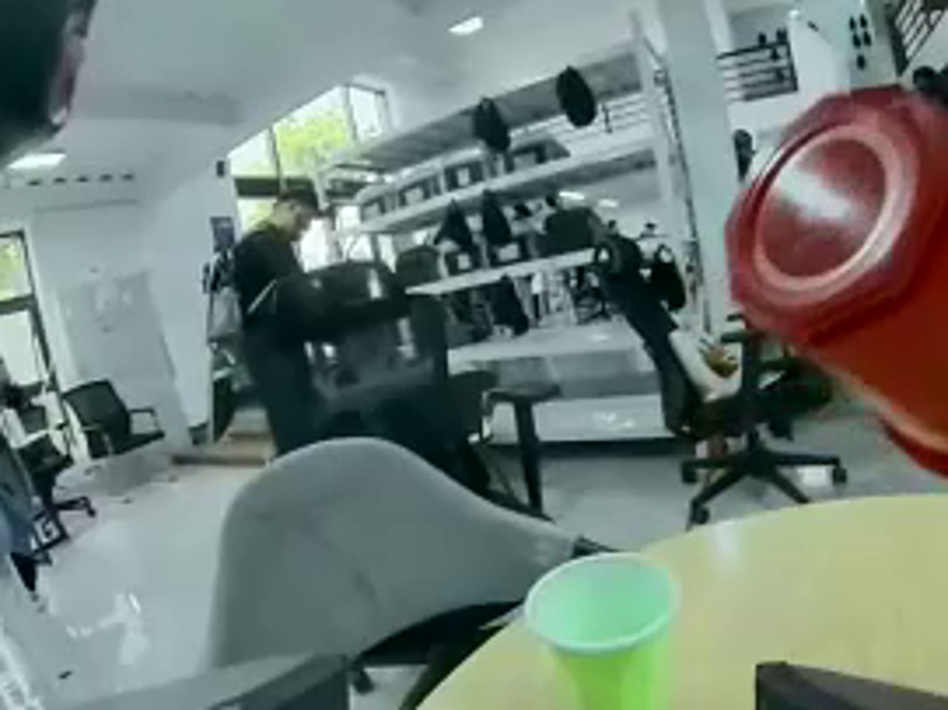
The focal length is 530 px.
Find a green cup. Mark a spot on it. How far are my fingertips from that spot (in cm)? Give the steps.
Where the fingertips would meet: at (515, 656), depth ≈ 10.7 cm
Green cup: at (599, 610), depth ≈ 26.7 cm
Forward = object depth - fingertip depth = 26.7 - 10.7 = 16.0 cm
Right of the fingertips ≈ 3.4 cm
Down from the fingertips ≈ 5.4 cm
Straight-line distance = √(forward² + right² + down²) = √(16.0² + 3.4² + 5.4²) = 17.2 cm
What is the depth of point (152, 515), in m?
3.184
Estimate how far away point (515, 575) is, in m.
0.675
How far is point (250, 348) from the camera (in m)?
1.226
